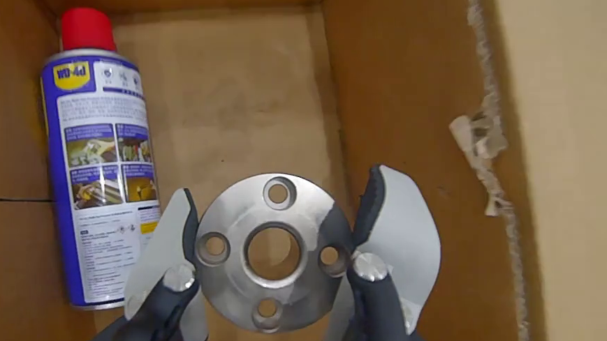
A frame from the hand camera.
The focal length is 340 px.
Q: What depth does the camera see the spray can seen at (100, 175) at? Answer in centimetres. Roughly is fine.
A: Maybe 20 cm.
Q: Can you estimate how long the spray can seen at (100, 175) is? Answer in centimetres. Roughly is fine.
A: It measures roughly 19 cm.
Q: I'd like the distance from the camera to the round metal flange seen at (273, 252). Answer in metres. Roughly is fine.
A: It's roughly 0.27 m from the lens.
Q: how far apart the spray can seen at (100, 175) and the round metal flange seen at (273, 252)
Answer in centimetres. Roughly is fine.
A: About 14 cm.
